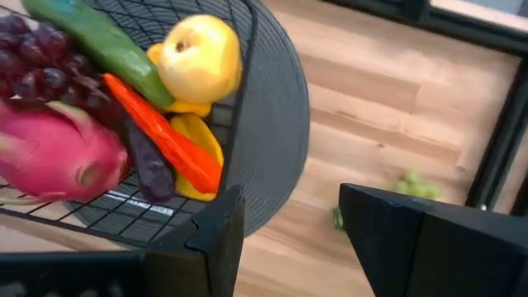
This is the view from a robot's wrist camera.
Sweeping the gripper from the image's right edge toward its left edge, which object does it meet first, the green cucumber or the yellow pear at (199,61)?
the yellow pear
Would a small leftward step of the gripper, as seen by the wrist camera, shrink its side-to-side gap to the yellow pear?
yes
